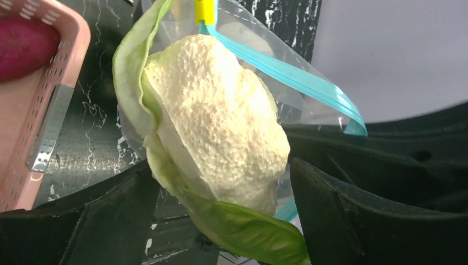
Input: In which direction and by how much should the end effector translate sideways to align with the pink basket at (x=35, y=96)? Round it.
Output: Left 8 in
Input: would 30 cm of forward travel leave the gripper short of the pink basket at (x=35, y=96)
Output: No
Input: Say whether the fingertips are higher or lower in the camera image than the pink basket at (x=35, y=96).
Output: Lower
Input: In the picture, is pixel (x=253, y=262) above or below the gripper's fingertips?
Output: Below
